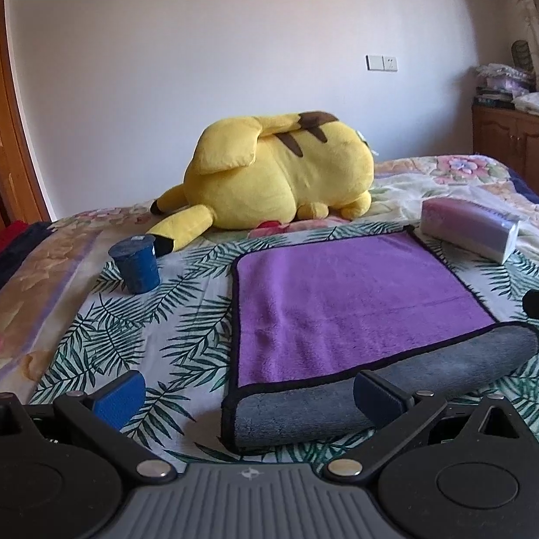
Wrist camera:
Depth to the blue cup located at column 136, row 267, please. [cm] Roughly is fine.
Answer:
I'd estimate 41 centimeters.
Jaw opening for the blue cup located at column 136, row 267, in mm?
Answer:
It measures about 56 millimeters.
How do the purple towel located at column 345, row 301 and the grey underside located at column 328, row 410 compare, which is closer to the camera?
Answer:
Looks like the grey underside.
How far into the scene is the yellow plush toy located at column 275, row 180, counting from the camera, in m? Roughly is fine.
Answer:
About 0.57 meters from the camera.
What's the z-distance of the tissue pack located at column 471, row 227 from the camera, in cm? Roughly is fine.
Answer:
It's about 39 centimeters away.
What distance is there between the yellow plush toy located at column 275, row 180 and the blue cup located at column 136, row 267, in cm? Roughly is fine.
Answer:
That's roughly 31 centimeters.
